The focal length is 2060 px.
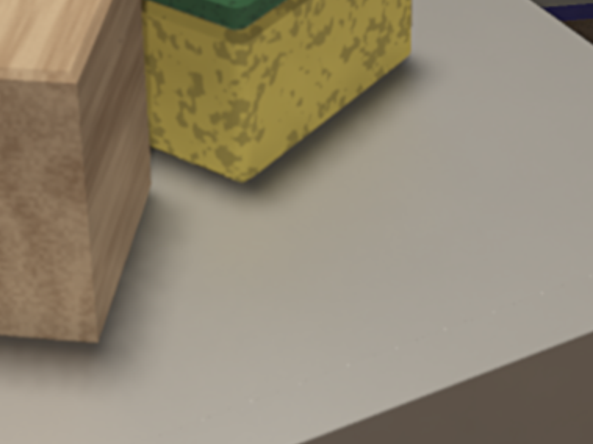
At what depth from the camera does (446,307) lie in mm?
335

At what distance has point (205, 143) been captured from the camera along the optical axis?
14.26 inches

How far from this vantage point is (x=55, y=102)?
0.30 meters

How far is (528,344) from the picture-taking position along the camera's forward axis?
32.6 cm

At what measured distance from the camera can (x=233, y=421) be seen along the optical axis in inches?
12.27

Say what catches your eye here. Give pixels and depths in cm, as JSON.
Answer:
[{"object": "block", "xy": [3, 132], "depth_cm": 30.5}]

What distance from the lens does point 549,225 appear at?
35.3 centimetres
